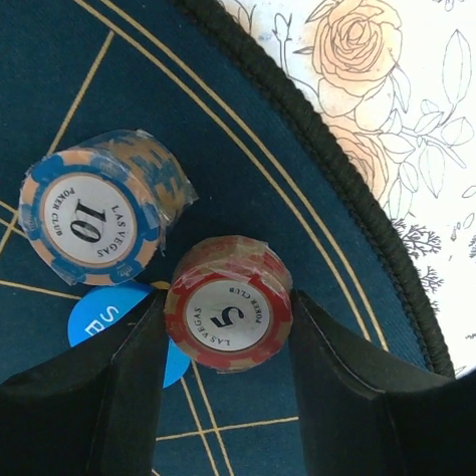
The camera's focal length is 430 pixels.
The arm nudges the red chip @ column 228, row 307 directly toward the blue disc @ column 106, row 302. In which image direction does the red chip @ column 228, row 307 move, left or right? Answer: Left.
On a round trip from its current spot to the blue disc and back, does the gripper's outbound leg head left in the camera view? Answer: Yes.
